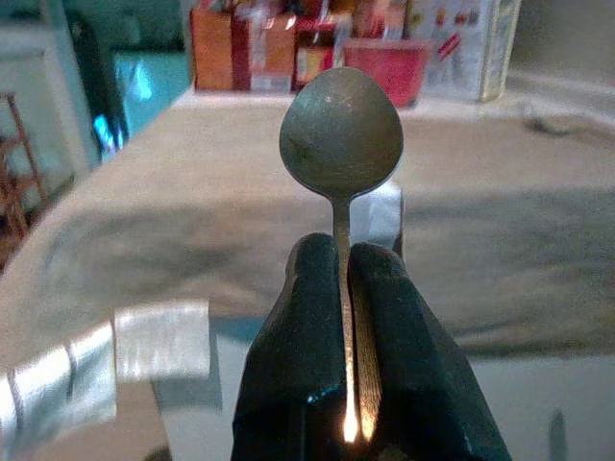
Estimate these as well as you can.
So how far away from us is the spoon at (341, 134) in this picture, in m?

0.126

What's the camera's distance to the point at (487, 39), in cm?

55.7

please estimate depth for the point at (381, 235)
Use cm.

28.6

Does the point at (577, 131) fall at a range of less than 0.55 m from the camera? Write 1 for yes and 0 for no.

1

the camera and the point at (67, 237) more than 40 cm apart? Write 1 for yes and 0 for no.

0

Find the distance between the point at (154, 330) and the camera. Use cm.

29.2

